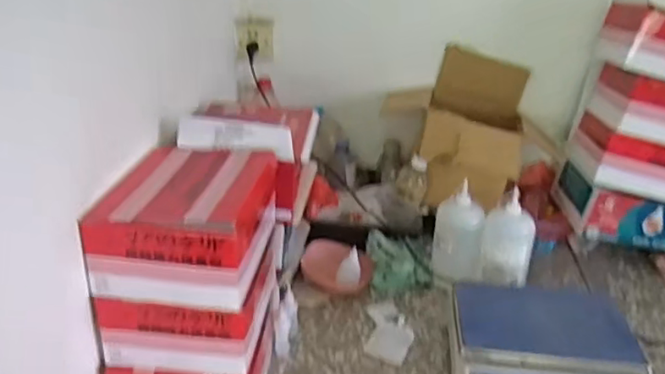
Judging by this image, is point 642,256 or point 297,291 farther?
point 642,256

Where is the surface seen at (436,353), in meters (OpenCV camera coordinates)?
(0.179, 0.285, 1.041)

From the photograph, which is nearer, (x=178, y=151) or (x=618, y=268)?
(x=178, y=151)

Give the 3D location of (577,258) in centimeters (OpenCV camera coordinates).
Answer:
(53.7, 15.7, 133.1)

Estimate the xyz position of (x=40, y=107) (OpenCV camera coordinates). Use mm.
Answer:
(-329, -90, 682)

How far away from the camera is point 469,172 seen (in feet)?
3.870

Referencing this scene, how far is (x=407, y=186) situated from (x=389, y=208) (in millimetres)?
74

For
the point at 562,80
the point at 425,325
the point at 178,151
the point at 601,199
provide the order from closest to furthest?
the point at 178,151
the point at 425,325
the point at 601,199
the point at 562,80

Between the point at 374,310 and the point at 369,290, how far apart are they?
7.2 cm

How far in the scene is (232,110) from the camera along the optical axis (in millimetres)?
1141

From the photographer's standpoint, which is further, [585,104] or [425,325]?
[585,104]

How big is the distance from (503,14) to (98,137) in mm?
1359

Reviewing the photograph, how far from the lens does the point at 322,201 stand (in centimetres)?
128.0

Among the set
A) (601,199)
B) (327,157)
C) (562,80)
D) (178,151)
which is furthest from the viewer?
(562,80)

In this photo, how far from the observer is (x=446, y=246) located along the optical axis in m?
1.180

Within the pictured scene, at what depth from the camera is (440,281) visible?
120.7 cm

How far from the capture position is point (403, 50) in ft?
6.193

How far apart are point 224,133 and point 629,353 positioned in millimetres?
694

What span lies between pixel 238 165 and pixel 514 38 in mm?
1217

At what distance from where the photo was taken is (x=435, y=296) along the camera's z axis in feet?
3.790

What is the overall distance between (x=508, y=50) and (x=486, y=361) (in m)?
1.204

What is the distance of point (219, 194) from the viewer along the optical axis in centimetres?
80.0

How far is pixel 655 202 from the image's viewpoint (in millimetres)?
1195
